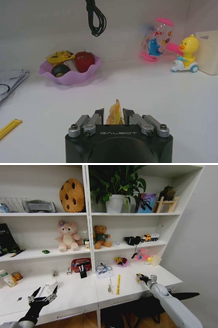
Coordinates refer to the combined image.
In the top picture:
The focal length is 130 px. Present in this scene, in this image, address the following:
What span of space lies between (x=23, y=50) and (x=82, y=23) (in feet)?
0.847

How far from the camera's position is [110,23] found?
1.791 feet

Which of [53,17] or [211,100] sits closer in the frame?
[211,100]

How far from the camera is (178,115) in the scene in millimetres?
288

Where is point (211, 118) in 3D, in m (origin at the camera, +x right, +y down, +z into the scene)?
(0.215, 0.075, 0.272)

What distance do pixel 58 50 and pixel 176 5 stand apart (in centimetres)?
53.7

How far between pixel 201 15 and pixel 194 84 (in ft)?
1.080

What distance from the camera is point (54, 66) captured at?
436mm

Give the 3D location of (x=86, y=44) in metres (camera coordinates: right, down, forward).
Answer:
(-0.090, -0.163, 0.563)

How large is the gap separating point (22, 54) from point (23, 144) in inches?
16.07

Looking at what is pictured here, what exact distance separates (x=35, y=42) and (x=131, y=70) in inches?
15.39

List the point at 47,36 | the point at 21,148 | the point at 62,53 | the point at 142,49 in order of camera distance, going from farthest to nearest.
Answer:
1. the point at 142,49
2. the point at 47,36
3. the point at 62,53
4. the point at 21,148

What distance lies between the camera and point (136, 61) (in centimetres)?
59.6

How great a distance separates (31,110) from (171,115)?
0.335 meters

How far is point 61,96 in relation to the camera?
1.254 ft

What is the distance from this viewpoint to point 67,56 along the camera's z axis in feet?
1.557

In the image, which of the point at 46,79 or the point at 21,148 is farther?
the point at 46,79

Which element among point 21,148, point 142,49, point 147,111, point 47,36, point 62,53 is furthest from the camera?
point 142,49

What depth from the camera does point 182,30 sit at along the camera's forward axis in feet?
2.048

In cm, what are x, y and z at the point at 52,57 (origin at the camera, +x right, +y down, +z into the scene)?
(-18.7, -8.6, 45.3)

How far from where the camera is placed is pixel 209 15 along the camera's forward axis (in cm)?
50.2

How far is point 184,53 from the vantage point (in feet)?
1.482

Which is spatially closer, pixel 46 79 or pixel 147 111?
pixel 147 111
